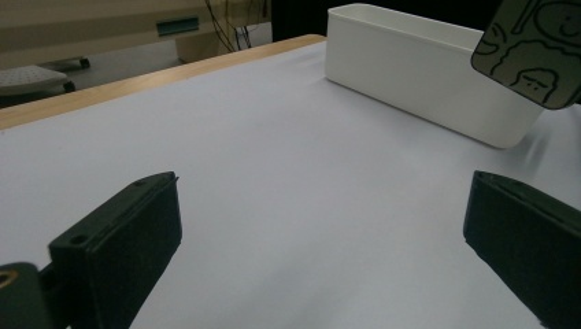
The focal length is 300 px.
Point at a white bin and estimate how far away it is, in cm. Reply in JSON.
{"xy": [398, 52], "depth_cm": 35.2}
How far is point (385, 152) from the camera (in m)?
0.32
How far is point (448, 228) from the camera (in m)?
0.24
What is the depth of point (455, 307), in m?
0.19
